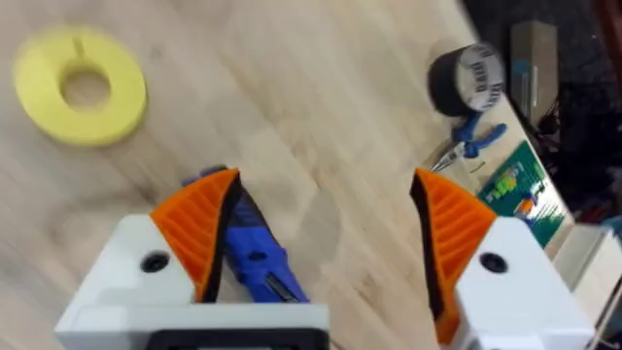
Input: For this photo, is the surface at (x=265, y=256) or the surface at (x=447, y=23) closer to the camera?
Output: The closer one is the surface at (x=265, y=256).
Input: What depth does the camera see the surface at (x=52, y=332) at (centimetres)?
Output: Depth: 29.4 cm.
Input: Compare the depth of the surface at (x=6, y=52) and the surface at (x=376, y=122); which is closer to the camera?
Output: The surface at (x=6, y=52) is nearer.
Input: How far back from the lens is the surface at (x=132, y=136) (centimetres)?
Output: I'd say 31.9 cm.
